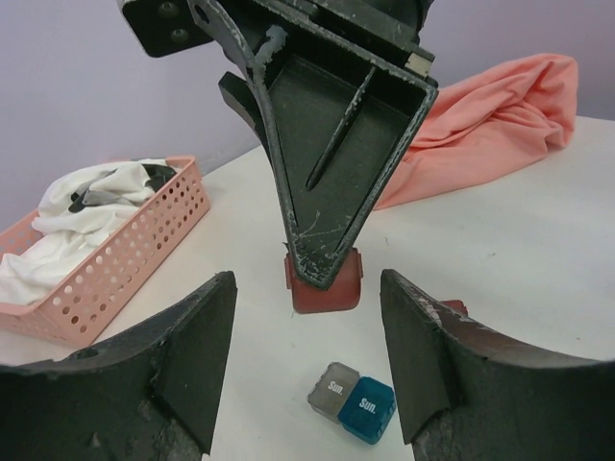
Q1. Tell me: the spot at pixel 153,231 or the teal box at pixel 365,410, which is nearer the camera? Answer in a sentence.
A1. Between the spot at pixel 153,231 and the teal box at pixel 365,410, the one more in the foreground is the teal box at pixel 365,410.

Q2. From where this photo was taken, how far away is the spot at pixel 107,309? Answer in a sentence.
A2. Seen from the camera, the spot at pixel 107,309 lies at a depth of 0.425 meters.

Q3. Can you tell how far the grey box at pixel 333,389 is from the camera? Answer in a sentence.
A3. From where the picture was taken, the grey box at pixel 333,389 is about 0.280 meters away.

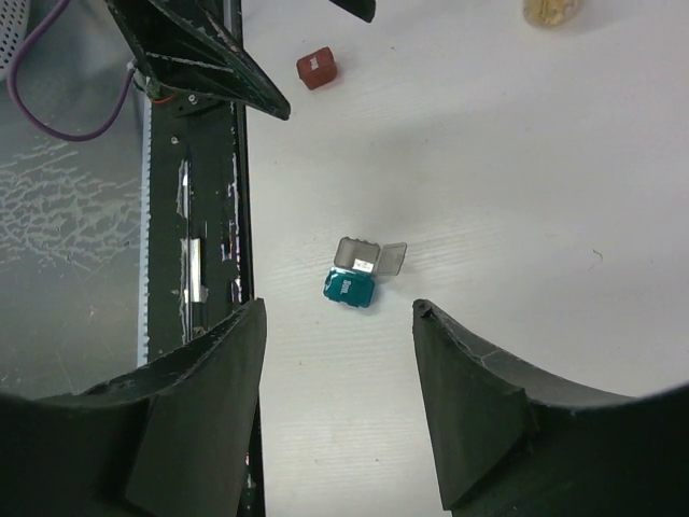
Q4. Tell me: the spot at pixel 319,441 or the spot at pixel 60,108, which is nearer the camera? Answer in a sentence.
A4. Between the spot at pixel 319,441 and the spot at pixel 60,108, the one more in the foreground is the spot at pixel 319,441.

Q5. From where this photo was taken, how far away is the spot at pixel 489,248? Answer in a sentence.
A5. Seen from the camera, the spot at pixel 489,248 lies at a depth of 0.358 meters.

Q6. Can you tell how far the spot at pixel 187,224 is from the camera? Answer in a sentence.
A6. From where the picture was taken, the spot at pixel 187,224 is about 0.458 meters away.

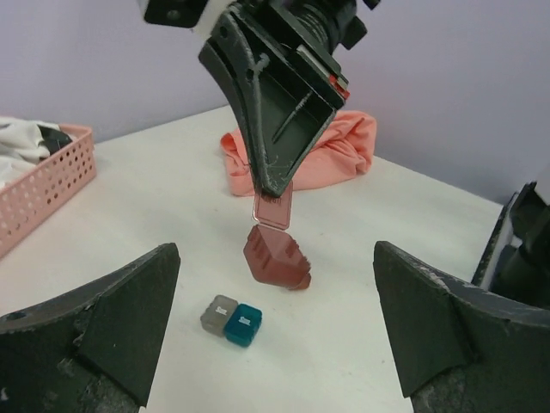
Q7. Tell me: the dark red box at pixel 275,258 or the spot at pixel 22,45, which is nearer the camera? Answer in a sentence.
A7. Between the dark red box at pixel 275,258 and the spot at pixel 22,45, the one more in the foreground is the dark red box at pixel 275,258.

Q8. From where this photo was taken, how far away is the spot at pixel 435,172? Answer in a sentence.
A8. Seen from the camera, the spot at pixel 435,172 lies at a depth of 0.745 meters.

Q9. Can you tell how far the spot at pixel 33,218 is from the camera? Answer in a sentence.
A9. From where the picture was taken, the spot at pixel 33,218 is about 0.452 meters away.

